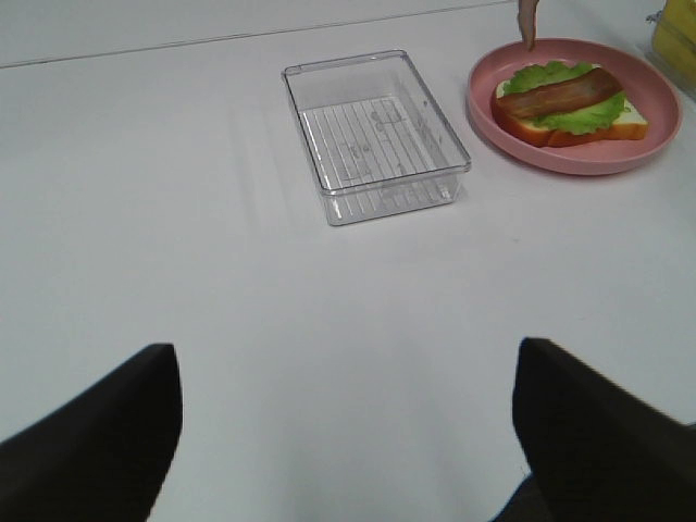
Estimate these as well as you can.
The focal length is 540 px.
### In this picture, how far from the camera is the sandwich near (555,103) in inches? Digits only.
21.1

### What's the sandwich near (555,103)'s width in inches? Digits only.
5.5

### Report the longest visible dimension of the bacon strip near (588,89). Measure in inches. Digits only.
4.8

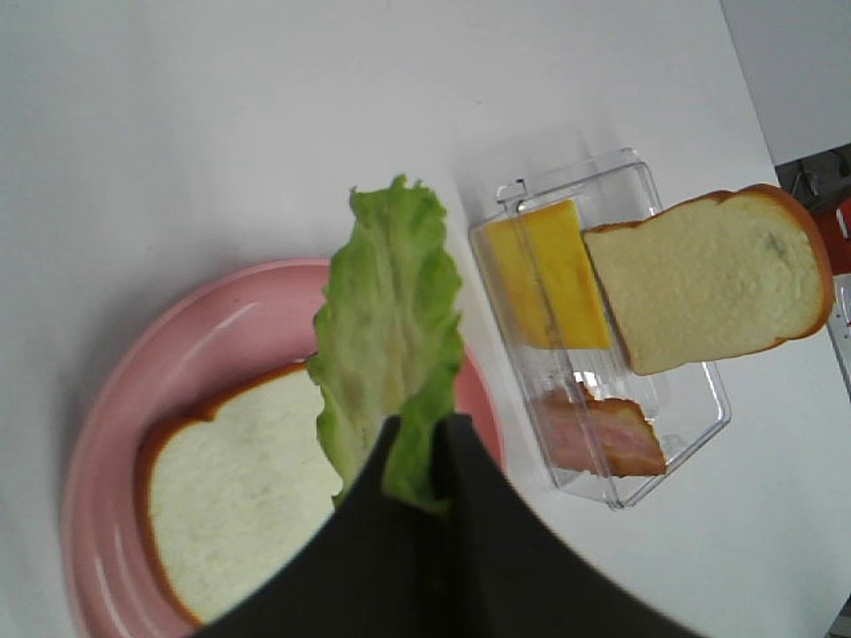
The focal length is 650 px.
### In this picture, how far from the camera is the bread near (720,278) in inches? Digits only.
16.0

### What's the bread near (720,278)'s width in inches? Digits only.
5.2

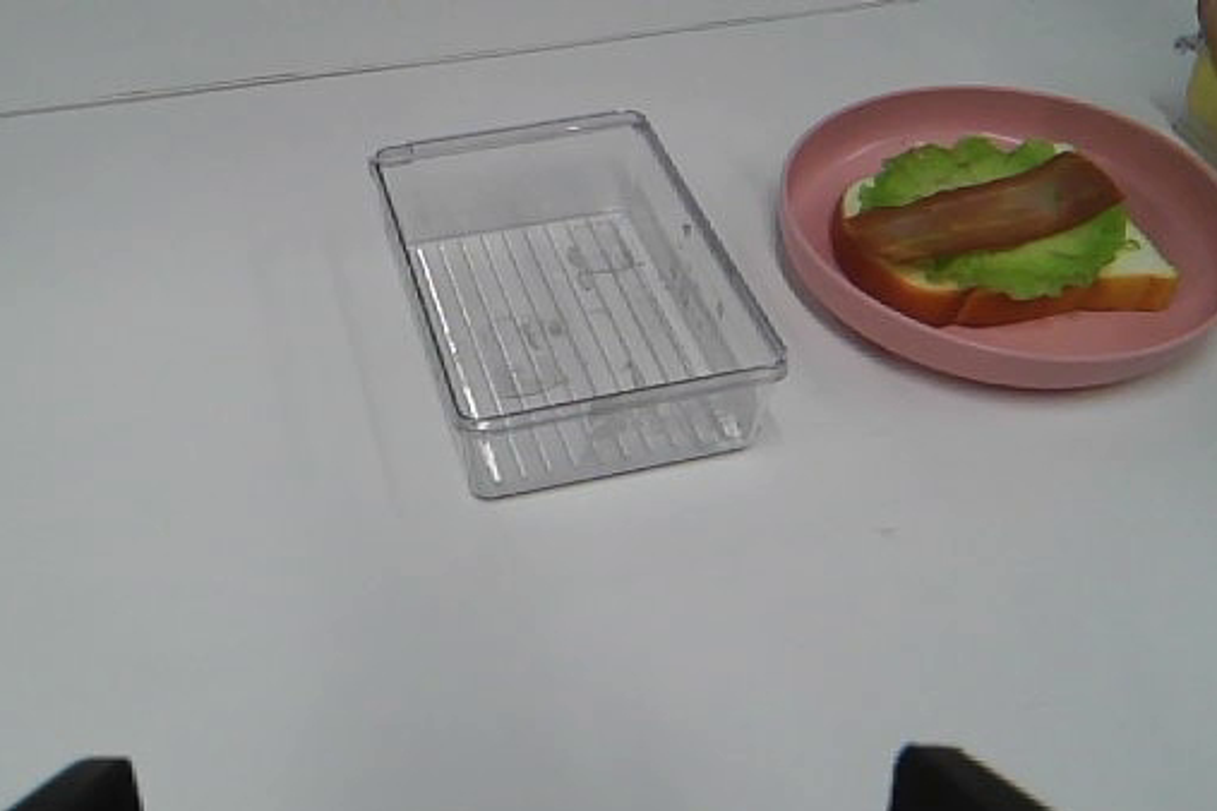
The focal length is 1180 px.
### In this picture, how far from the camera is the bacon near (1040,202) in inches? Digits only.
21.4

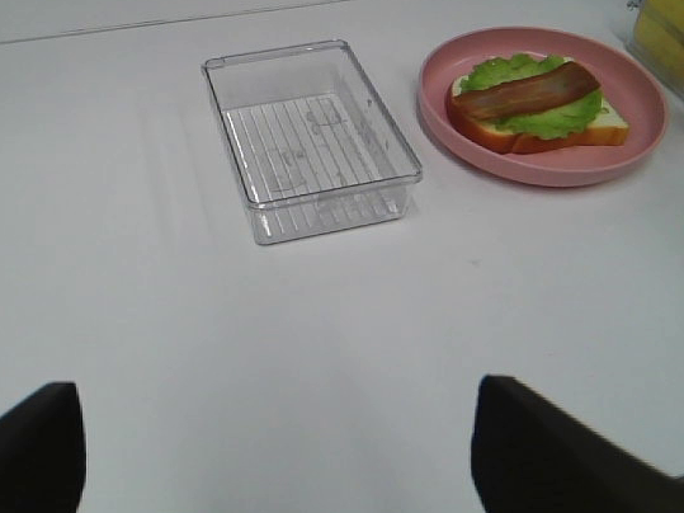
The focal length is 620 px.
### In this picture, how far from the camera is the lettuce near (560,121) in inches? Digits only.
20.8

